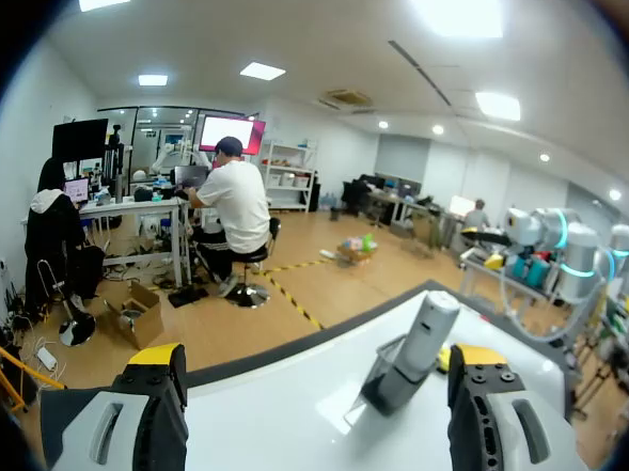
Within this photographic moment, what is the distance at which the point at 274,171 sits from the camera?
4703 mm

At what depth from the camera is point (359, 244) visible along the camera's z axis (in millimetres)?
2766

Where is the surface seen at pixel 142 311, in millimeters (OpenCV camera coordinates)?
(-1174, 488, 1144)

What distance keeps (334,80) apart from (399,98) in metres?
1.129

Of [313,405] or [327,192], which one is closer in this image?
[313,405]

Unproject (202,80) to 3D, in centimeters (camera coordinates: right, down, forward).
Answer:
(-216.4, -302.9, 321.5)

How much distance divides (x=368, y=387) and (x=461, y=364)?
0.296 m

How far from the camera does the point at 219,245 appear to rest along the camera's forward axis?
4.864 ft

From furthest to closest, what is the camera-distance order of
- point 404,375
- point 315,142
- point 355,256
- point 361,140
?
point 361,140
point 315,142
point 355,256
point 404,375

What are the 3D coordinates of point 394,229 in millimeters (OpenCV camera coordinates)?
(1731, -153, 4697)

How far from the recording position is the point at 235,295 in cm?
170.3

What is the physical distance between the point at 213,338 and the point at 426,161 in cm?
527.1

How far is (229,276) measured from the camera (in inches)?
66.18

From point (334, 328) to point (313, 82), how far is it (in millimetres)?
3998

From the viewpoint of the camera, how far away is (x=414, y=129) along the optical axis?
436.1 centimetres

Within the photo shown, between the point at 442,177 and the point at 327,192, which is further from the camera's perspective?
the point at 327,192

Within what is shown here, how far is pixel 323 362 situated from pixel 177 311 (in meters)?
1.532

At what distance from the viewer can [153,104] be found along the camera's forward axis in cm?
356.1

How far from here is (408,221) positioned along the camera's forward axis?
15.062 ft

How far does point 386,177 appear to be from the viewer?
18.505ft

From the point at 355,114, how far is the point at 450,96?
2.465 m

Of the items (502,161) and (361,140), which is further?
(361,140)

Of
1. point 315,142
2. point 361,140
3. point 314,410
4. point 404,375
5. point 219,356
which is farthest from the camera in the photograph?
point 361,140
